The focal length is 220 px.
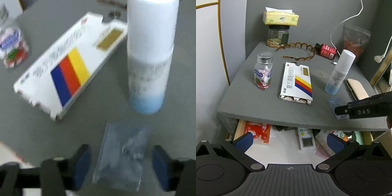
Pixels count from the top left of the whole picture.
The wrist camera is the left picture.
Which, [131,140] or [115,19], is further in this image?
[115,19]

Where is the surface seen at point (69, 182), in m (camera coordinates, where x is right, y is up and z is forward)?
(-0.013, -0.036, 0.088)

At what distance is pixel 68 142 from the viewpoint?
7.94 inches

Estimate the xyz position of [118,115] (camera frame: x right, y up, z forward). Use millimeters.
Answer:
(20, -17, 209)

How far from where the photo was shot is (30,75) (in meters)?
0.243

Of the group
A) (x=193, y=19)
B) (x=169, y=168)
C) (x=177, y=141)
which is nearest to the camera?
(x=169, y=168)

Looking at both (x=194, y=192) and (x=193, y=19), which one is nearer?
(x=194, y=192)

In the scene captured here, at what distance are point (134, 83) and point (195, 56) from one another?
113mm

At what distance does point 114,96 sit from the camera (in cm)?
22.2

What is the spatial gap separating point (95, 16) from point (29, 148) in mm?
198

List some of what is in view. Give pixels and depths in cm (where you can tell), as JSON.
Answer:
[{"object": "white spray bottle", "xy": [151, 45], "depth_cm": 13.1}, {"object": "small clear plastic bag", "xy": [120, 156]}]

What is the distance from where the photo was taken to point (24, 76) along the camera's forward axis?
24.4 cm

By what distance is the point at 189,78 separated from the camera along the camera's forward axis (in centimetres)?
21.9

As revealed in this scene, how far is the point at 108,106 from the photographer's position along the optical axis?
8.51 inches

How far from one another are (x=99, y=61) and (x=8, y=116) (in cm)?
12.0

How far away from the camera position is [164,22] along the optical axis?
117 mm

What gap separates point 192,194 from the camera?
61 mm

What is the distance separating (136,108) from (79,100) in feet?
0.197
